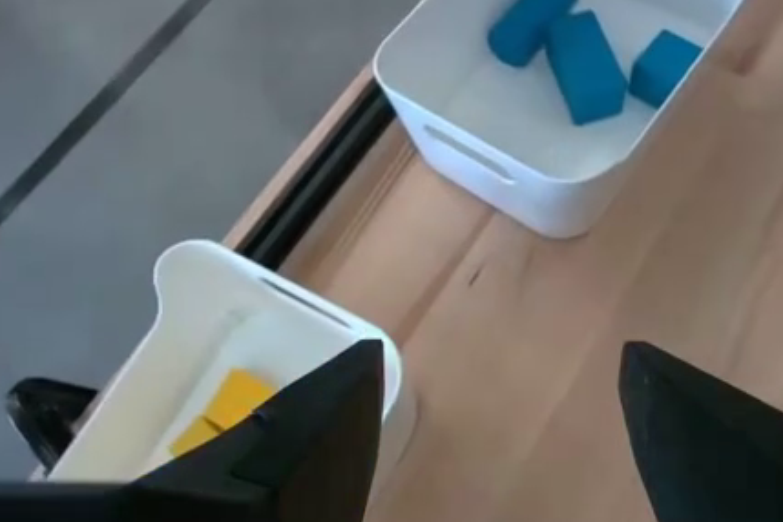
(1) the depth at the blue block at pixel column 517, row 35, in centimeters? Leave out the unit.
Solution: 37
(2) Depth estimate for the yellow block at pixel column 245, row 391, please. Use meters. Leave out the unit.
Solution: 0.32
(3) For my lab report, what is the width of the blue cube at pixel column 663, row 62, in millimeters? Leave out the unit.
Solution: 27
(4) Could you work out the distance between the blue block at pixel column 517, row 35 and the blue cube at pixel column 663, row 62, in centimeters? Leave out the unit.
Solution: 9
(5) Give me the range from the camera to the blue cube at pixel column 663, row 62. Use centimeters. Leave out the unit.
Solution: 35
